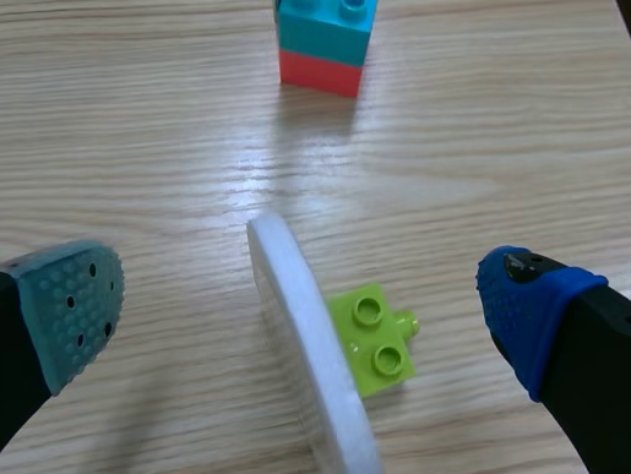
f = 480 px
Less than 300 millimeters between the lens and the spot at pixel <234, 347>?
=> yep
Along the viewing direction, how far away is the spot at pixel <332, 281>, in mm? Reply in plain English.
=> Approximately 177 millimeters.
Compared with the spot at pixel <457, 97>, is the spot at pixel <229, 246> closer to the camera?
=> yep
Which is closest to the camera between the spot at pixel <273, 41> and the spot at pixel <124, 216>? Reply in plain English.
=> The spot at pixel <124, 216> is closer.
